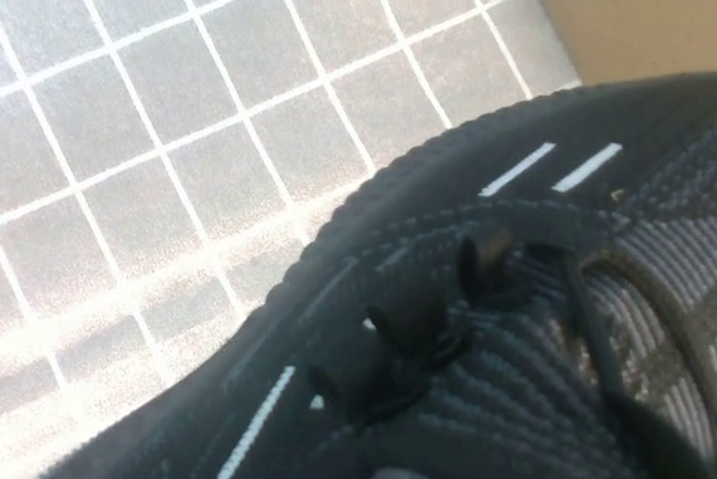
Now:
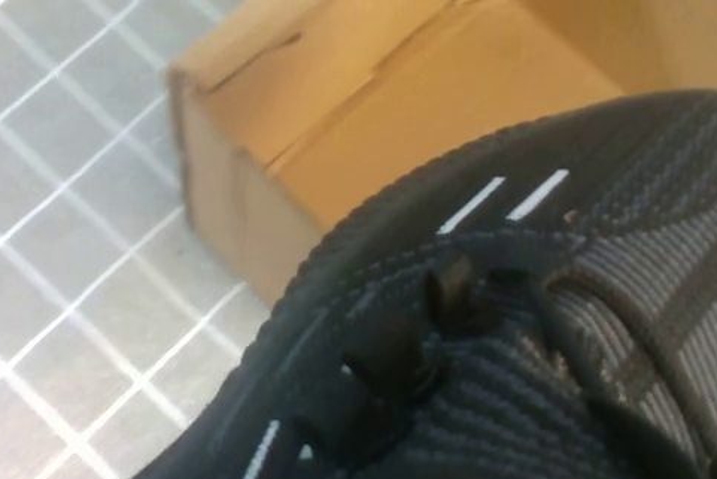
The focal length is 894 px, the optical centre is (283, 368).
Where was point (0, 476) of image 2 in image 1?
[242, 83]
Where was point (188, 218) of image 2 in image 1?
out of view
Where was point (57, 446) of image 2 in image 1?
[303, 76]
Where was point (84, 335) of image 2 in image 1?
out of view
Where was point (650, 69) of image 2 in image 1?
out of view
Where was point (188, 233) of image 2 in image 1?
out of view
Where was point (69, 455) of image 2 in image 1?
[312, 89]
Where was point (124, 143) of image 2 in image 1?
out of view
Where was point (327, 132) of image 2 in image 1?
out of view
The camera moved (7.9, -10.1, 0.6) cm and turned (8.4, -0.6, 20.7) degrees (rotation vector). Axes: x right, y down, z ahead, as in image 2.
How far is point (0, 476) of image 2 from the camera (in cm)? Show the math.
Match in image 1: (242, 83)
Lens distortion: small
Corrected for the turn = (242, 83) rotated by (-8.4, 0.6, -20.7) degrees = (181, 249)
Parallax in y = 249 - 476 = -227 px
Pixels from centre = 249 - 368 = -119 px
Depth = (focal length * move down - pixels from centre * move ahead) / parallax = (894 * (-10.1) - (-119) * 0.6) / (-227) = (-9029.4 - (-71.4)) / (-227) = -8958 / (-227) = 39.5 cm
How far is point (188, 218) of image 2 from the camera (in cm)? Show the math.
Match in image 1: out of view, so can't triangulate
Depth by eye ~ 41.6 cm
